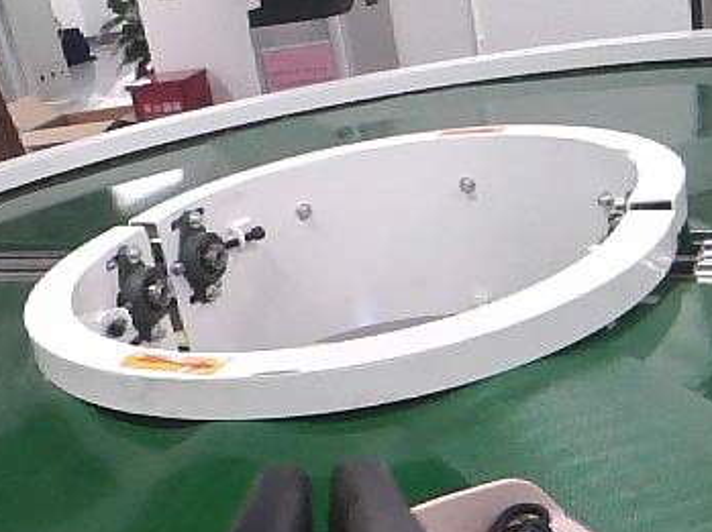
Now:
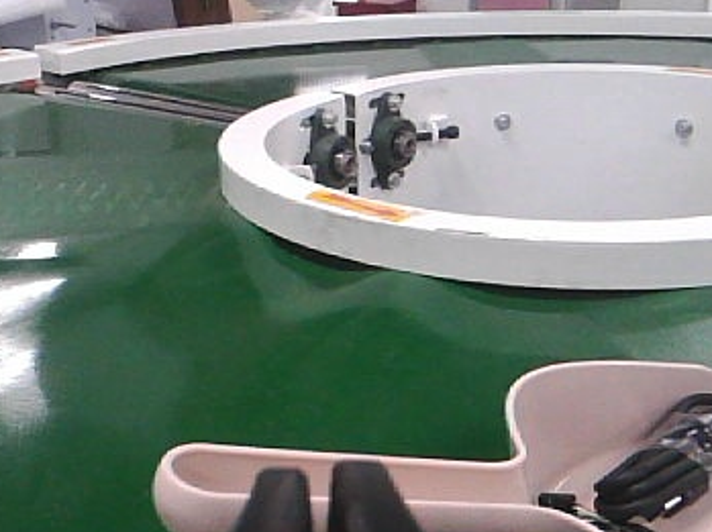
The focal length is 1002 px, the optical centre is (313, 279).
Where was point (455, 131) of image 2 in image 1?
[261, 231]
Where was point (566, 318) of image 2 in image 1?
[389, 436]
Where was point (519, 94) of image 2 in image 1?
[313, 183]
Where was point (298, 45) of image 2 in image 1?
[91, 164]
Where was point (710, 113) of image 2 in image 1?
[487, 168]
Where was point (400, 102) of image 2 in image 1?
[201, 217]
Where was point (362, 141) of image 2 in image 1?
[172, 263]
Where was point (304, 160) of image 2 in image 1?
[118, 300]
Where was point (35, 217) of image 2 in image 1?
out of view
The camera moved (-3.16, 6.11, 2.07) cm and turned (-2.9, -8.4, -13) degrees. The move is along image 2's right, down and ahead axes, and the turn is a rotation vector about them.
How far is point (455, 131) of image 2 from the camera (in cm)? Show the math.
In image 1: (261, 231)
Lens distortion: small
With the camera's turn undone = (261, 231) rotated by (2.9, 8.4, 13) degrees = (425, 186)
Disparity in y = 186 - 131 = 55 px
Pixels from centre = 186 - 279 = -93 px
Depth = (focal length · move down - pixels from centre · move ahead) / disparity = (1002 · 6.11 - (-93) · 2.07) / 55 = (6122.22 - (-192.51)) / 55 = 6314.73 / 55 = 114.8 cm
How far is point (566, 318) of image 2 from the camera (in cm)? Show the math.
In image 1: (389, 436)
Lens distortion: small
With the camera's turn undone = (389, 436) rotated by (2.9, 8.4, 13) degrees = (505, 417)
Disparity in y = 417 - 318 = 99 px
Pixels from centre = 417 - 279 = 138 px
Depth = (focal length · move down - pixels from centre · move ahead) / disparity = (1002 · 6.11 - 138 · 2.07) / 99 = (6122.22 - 285.66) / 99 = 5836.56 / 99 = 59.0 cm
